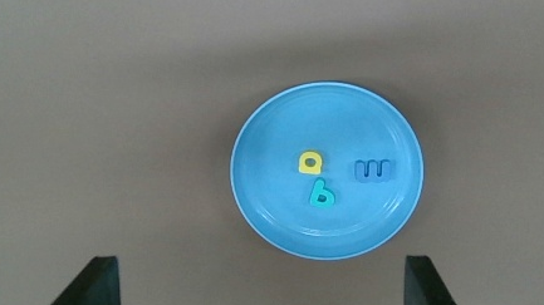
Aligning the TCP with the blue plate at pixel <328, 162> requires a shift to the right.
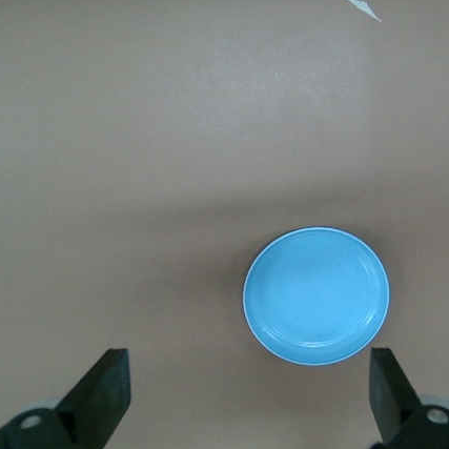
Aligning the TCP with the blue plate at pixel <317, 283> requires a shift to the right.
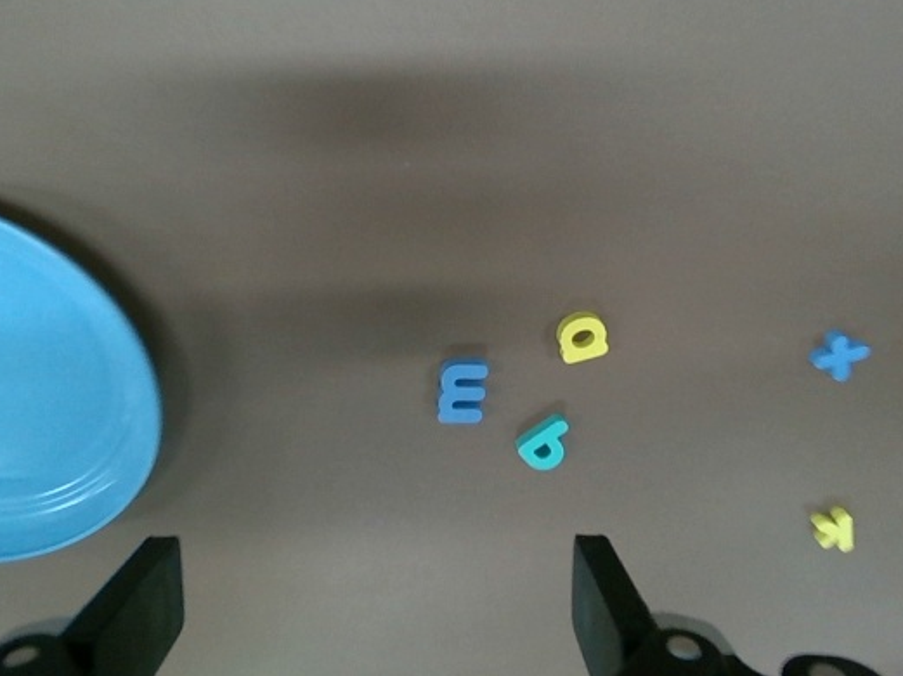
Aligning the TCP with the blue plate at pixel <12, 411> requires a shift to the left.
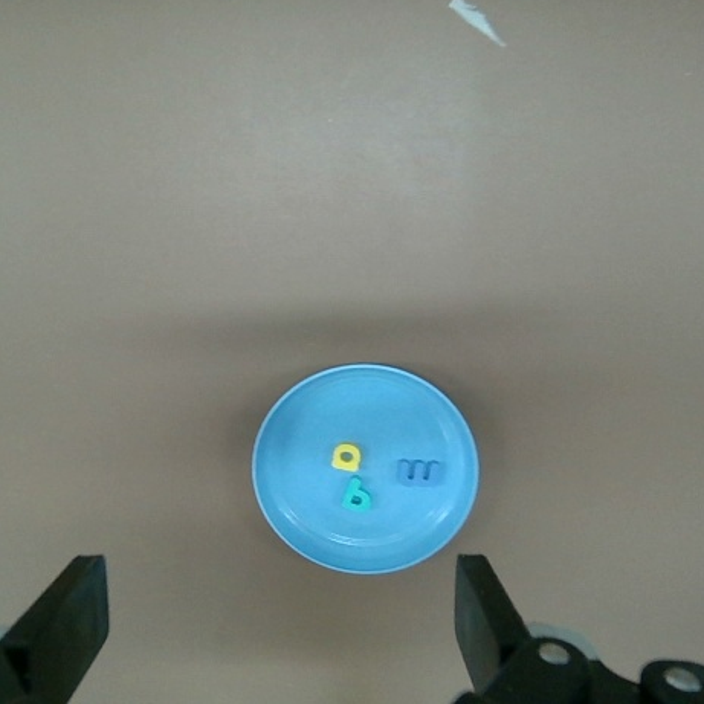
Aligning the TCP with the blue plate at pixel <365, 466> requires a shift to the right.
